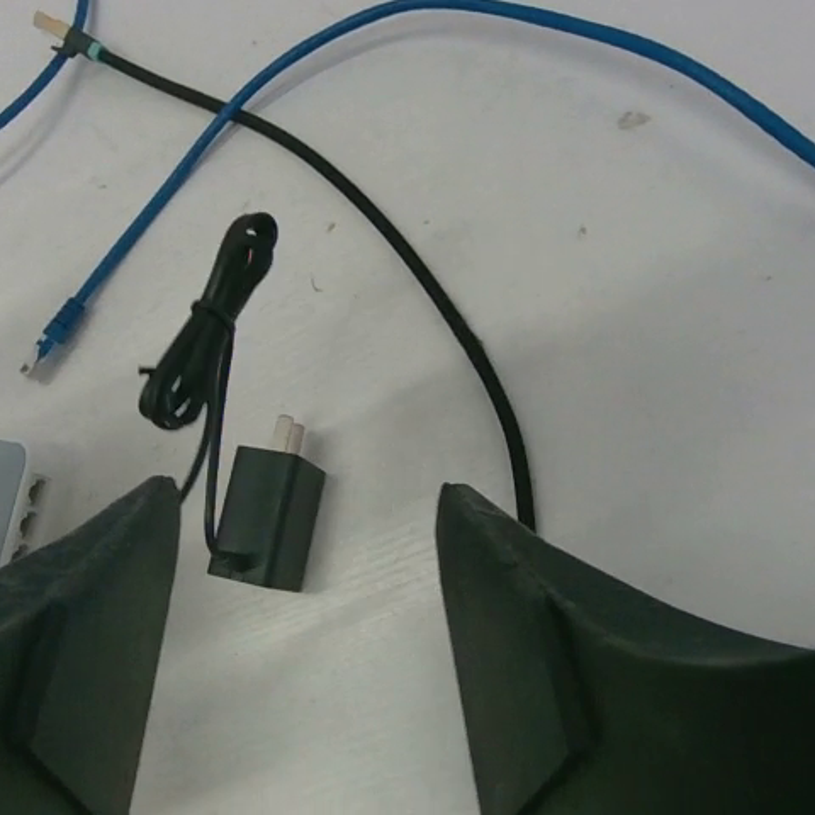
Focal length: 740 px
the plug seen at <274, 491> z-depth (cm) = 27.6
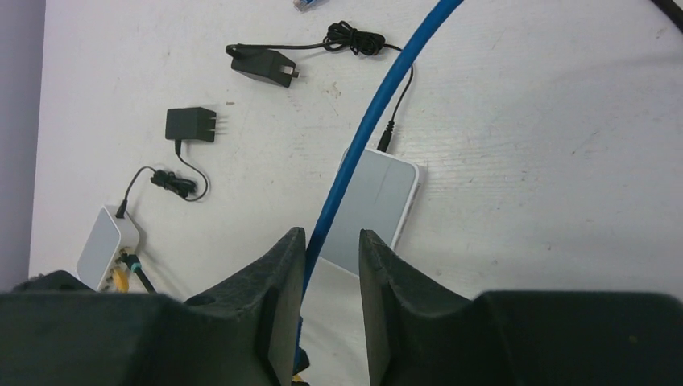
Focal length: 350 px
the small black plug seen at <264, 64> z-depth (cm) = 32.0
